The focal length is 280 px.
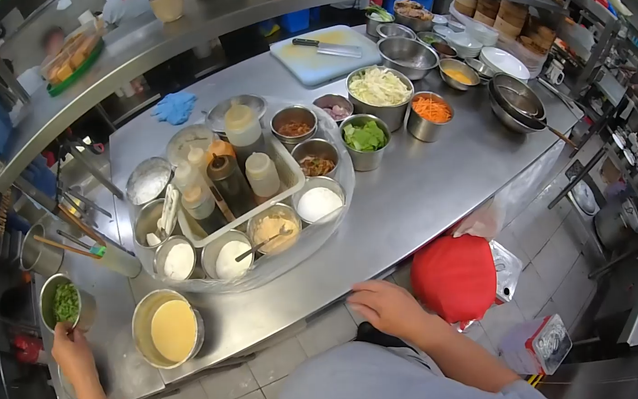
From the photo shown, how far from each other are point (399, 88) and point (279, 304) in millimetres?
681

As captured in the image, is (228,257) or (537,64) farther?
(537,64)

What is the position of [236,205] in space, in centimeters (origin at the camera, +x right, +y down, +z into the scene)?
(-19.7, 1.1, 65.4)

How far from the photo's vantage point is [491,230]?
1022 millimetres

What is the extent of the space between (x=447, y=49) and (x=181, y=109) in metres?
1.132

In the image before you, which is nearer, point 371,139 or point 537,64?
point 371,139

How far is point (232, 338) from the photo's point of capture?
0.576 meters

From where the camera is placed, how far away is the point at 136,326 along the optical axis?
486 millimetres

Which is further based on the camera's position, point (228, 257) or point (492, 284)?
point (492, 284)

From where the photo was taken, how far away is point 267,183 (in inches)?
25.61

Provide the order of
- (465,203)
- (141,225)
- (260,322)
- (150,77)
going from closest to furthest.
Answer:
(260,322)
(141,225)
(465,203)
(150,77)

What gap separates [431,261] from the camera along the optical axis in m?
1.031

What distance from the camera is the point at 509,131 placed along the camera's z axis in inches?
34.60

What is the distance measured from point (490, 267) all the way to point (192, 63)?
91.79 inches

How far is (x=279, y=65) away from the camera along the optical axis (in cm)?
106.4

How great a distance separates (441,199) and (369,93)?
0.367 m

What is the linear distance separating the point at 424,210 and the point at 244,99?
23.79 inches

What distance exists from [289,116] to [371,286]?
544 mm

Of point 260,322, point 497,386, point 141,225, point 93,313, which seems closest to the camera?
point 497,386

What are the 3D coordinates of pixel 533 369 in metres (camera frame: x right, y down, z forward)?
(1.176, 0.850, 0.948)

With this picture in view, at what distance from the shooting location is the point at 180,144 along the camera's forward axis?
79.3cm

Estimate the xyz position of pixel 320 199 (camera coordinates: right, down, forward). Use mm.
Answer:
(4, 1, 672)

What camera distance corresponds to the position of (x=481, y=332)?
126.7 cm
